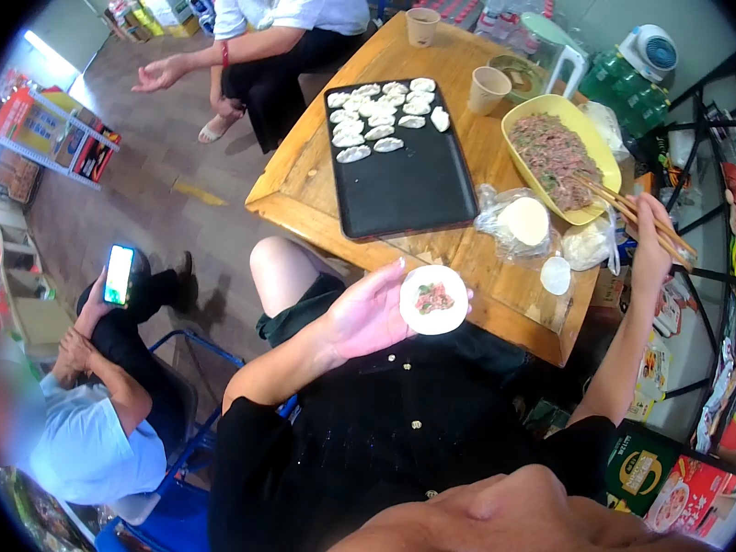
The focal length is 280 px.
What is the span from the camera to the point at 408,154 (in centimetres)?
46.2

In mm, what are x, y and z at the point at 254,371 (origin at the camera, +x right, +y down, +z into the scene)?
(-154, 128, 343)

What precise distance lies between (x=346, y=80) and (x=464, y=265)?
0.45 metres

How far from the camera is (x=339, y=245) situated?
17.73 inches

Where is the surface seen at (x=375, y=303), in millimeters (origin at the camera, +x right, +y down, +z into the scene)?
(7, 29, 291)

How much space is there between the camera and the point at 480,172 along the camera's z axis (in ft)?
1.50

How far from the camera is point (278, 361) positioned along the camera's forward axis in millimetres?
325

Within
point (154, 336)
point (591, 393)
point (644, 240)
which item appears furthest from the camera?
point (154, 336)

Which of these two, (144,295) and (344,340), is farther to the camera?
(144,295)

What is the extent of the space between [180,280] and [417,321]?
1.16 meters

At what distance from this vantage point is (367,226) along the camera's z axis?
450 mm

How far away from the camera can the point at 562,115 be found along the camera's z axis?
398mm

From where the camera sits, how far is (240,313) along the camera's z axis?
1.08m

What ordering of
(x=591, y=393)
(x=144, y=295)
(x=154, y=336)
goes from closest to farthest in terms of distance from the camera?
(x=591, y=393)
(x=144, y=295)
(x=154, y=336)

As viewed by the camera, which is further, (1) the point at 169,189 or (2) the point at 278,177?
(1) the point at 169,189

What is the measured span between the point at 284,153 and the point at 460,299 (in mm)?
402

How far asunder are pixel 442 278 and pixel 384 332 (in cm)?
8.7

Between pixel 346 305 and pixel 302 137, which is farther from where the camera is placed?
pixel 302 137

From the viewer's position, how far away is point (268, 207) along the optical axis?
0.46 meters

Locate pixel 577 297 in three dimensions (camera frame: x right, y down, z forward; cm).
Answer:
(39.9, 3.9, 43.2)

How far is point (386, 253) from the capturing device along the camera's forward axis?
1.466 feet

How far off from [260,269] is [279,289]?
0.06 meters

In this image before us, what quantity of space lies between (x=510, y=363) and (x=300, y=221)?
19.45 inches
